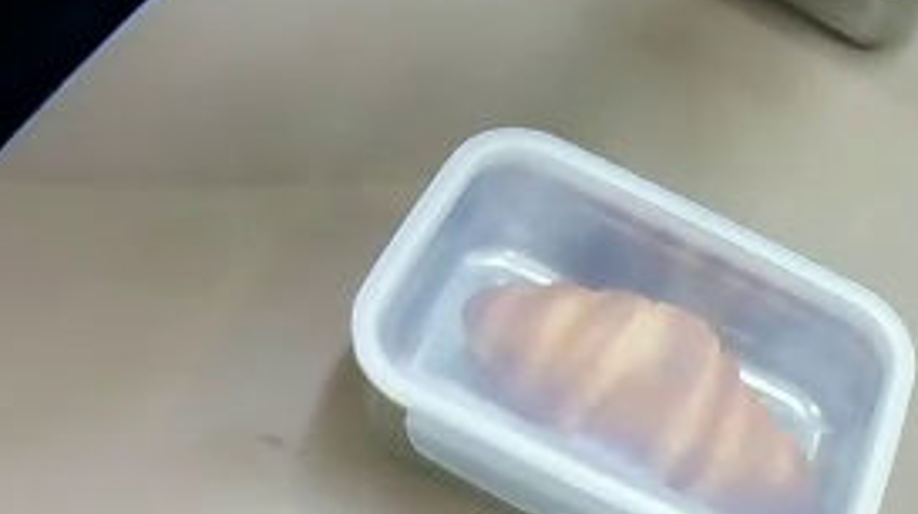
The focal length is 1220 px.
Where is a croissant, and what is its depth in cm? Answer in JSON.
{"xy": [620, 371], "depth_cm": 44.3}
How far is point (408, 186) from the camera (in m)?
0.512
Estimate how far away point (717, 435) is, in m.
0.451
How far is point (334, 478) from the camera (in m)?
0.433
